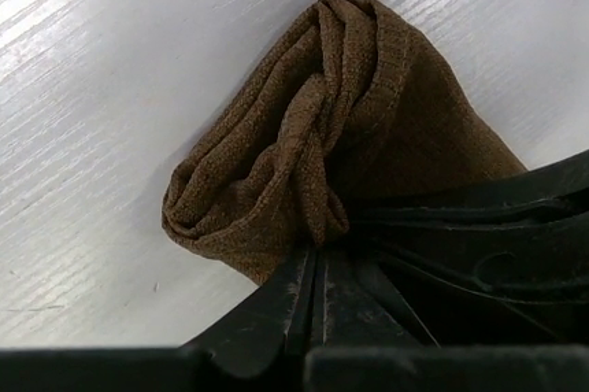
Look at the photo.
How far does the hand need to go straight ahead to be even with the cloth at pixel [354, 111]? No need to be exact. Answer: Around 1 inch
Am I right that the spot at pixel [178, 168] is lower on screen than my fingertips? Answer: No
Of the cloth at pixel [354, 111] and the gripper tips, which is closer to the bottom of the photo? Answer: The gripper tips
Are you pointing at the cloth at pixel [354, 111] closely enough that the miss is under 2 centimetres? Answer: No
